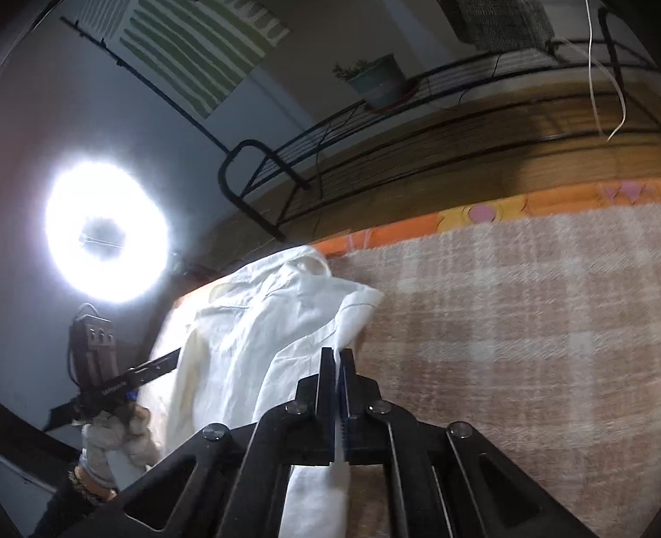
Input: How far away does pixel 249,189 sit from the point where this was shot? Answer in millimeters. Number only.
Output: 902
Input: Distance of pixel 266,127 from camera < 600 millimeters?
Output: no
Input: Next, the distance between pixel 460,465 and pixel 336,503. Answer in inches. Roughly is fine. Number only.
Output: 3
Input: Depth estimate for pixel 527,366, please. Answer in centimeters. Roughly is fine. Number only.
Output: 8
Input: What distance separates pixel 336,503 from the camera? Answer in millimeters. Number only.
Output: 86
